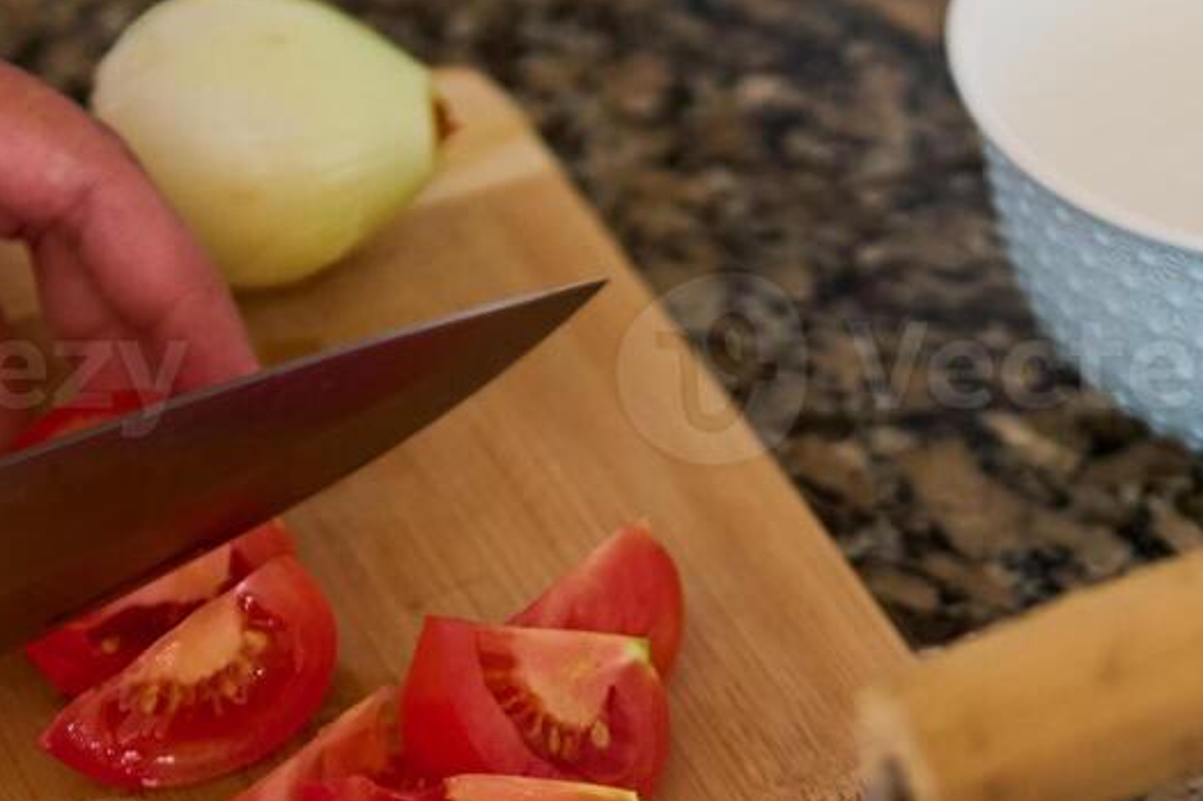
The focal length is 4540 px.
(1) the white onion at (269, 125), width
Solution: 6.2 centimeters
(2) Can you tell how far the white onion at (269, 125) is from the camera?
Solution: 82.8 centimeters
